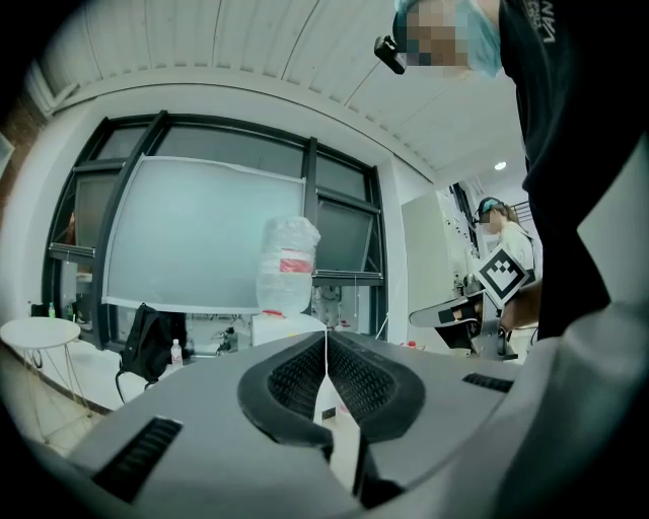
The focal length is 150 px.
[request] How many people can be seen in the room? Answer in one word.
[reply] Two
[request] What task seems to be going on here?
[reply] It isn't clear what the exact task is, but people wearing head-mounted devices seem to be working with hand-held grippers.
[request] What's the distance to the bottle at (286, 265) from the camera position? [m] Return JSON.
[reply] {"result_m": 0.7}
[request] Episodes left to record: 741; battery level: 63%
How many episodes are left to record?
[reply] There are 741 episodes left to record.
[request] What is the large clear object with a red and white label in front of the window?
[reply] It looks like a large clear plastic water bottle.
